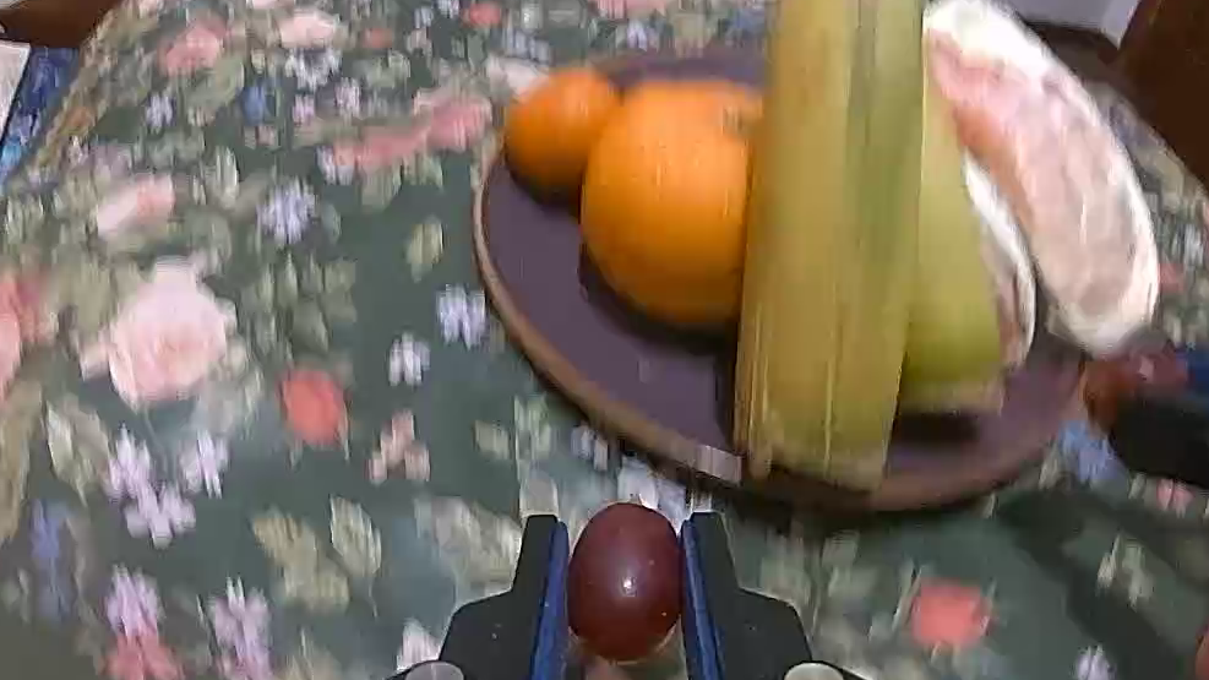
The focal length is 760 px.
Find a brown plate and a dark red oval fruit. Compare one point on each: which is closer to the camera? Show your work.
Brown plate: pixel (589, 395), depth ≈ 16.9 cm
Dark red oval fruit: pixel (625, 597), depth ≈ 11.1 cm
Compare the depths: 11.1 < 16.9
Closer: dark red oval fruit
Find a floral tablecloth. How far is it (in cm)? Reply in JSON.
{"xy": [163, 343], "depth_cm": 16.8}
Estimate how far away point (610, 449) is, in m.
0.175
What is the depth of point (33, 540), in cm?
12.6
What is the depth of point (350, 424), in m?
0.168
